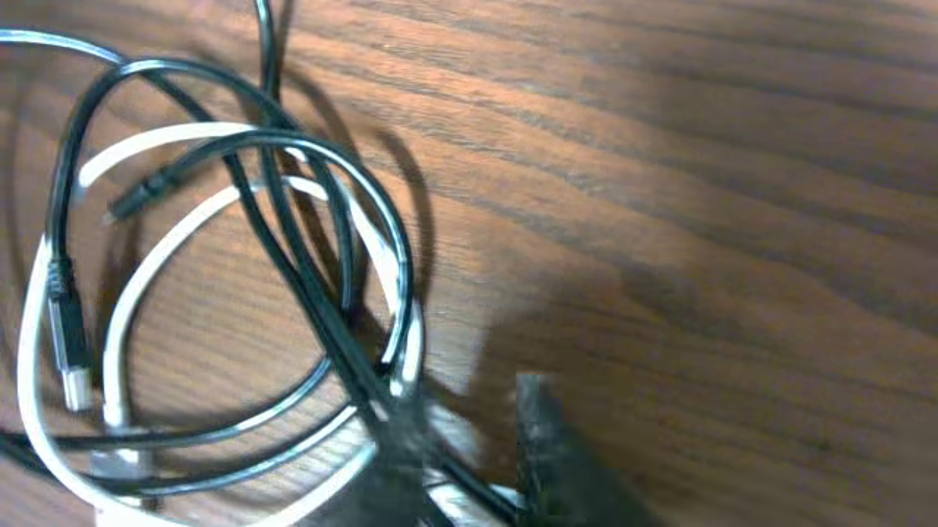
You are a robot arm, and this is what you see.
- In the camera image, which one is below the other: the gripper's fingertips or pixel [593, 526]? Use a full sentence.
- In the camera image, pixel [593, 526] is below the gripper's fingertips.
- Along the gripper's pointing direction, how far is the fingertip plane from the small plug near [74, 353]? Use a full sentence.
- Projected onto the approach axis, the distance from the fingertips to the small plug near [74, 353] comes to 4.3 cm.
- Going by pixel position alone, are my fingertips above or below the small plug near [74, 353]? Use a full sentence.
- In the image, the fingertips are below the small plug near [74, 353].
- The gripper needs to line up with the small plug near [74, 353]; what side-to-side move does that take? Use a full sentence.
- With respect to the gripper tips, the lateral displacement of the small plug near [74, 353] is 11.7 cm to the left.
